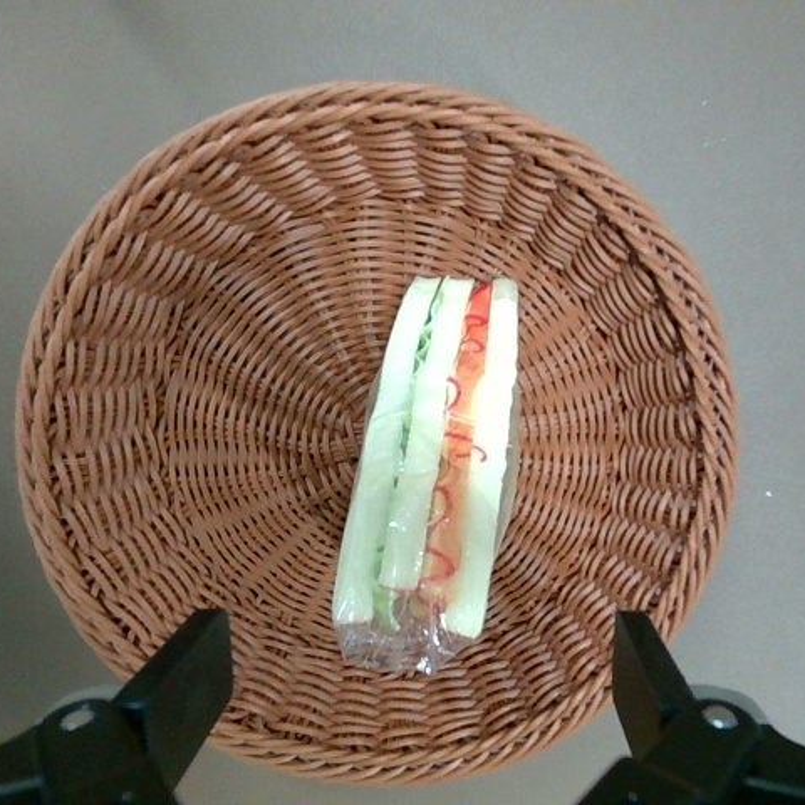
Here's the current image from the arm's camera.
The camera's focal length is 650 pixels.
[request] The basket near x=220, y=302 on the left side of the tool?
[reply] Yep
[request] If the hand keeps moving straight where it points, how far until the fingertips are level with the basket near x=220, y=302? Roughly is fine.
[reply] 6 inches
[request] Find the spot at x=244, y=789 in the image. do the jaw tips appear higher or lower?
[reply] Higher
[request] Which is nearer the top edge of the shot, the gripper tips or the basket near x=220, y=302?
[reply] The basket near x=220, y=302
